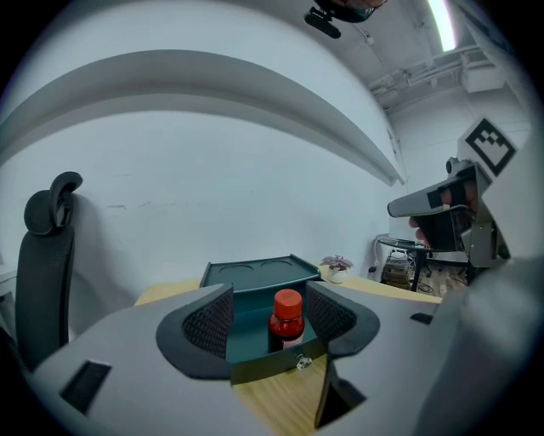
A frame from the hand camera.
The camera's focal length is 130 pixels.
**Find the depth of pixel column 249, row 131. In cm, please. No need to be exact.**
I'd say 45 cm.

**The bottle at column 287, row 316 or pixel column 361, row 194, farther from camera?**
That's pixel column 361, row 194.

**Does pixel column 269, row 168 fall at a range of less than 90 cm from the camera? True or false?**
true

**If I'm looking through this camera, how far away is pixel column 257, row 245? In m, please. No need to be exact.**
I'd say 0.47 m.

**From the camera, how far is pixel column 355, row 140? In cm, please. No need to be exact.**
Maybe 78 cm.

